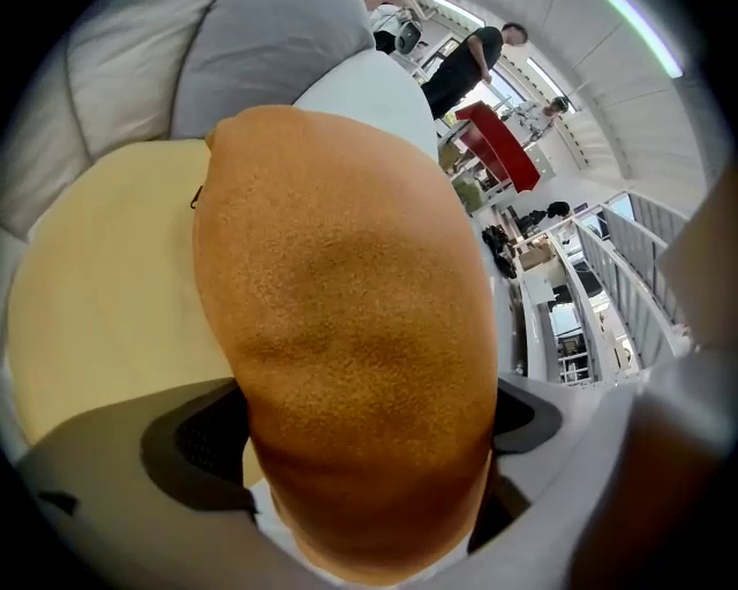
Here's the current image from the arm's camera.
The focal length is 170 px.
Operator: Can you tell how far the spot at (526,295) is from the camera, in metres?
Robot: about 1.17 metres
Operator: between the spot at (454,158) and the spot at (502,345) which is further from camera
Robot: the spot at (454,158)
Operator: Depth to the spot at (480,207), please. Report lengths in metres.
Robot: about 1.27 metres
